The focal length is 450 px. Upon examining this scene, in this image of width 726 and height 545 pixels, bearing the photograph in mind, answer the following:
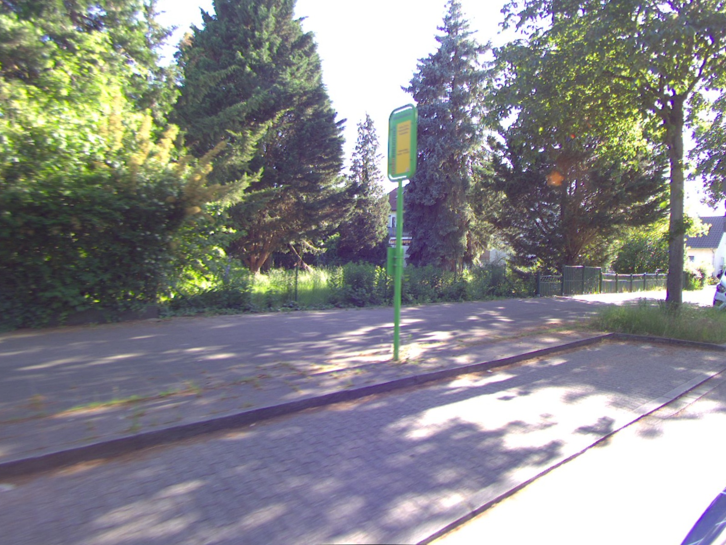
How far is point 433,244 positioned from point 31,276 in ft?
62.5

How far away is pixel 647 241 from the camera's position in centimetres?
3392

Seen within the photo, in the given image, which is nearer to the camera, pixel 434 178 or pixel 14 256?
pixel 14 256

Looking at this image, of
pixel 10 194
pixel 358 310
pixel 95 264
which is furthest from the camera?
pixel 358 310

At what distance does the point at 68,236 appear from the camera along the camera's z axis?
729 centimetres

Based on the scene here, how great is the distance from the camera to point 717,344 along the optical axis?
8.59 meters

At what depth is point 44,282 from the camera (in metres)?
7.01

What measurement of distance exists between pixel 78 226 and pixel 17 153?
1.71 metres

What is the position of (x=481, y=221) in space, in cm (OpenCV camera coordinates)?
(587, -243, 2210)

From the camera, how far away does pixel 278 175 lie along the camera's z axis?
20.1 meters

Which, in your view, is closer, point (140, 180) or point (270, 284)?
point (140, 180)

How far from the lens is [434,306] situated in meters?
11.6

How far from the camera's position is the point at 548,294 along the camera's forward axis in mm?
16917

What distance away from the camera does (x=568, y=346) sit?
25.5ft

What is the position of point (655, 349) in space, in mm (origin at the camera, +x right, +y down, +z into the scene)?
(5270, 1336, 8005)

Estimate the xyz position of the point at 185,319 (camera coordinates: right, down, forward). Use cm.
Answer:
(-312, 79, 804)

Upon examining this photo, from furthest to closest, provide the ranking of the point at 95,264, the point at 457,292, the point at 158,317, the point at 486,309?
1. the point at 457,292
2. the point at 486,309
3. the point at 158,317
4. the point at 95,264

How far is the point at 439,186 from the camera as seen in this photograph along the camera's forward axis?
23.4 metres

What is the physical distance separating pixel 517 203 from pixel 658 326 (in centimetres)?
1059

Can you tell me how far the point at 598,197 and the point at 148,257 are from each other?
54.0 ft

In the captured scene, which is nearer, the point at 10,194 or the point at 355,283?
the point at 10,194

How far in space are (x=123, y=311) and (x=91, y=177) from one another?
2.19 meters

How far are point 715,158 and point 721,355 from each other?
58.1 ft
